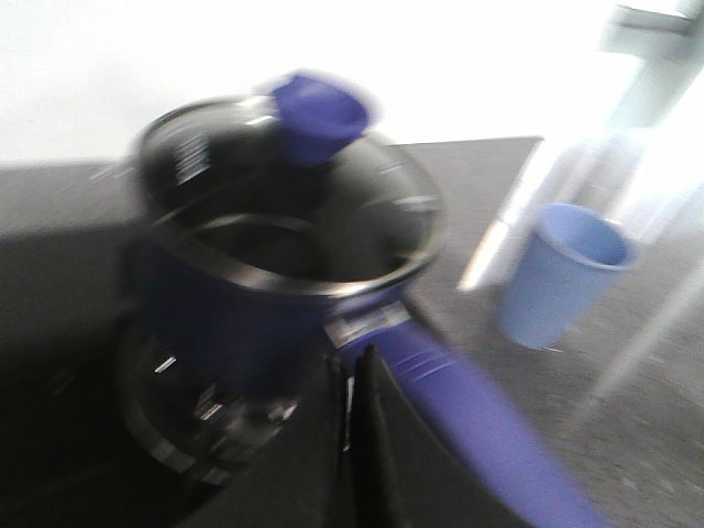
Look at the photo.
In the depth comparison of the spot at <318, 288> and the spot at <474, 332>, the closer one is the spot at <318, 288>.
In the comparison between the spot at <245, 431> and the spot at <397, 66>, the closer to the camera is the spot at <245, 431>.
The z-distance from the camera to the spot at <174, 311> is 26.3 cm.
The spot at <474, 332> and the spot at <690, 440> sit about 18.7 cm from each other.
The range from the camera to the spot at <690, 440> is 43.9 cm.
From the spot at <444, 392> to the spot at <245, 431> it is 16.6 cm.
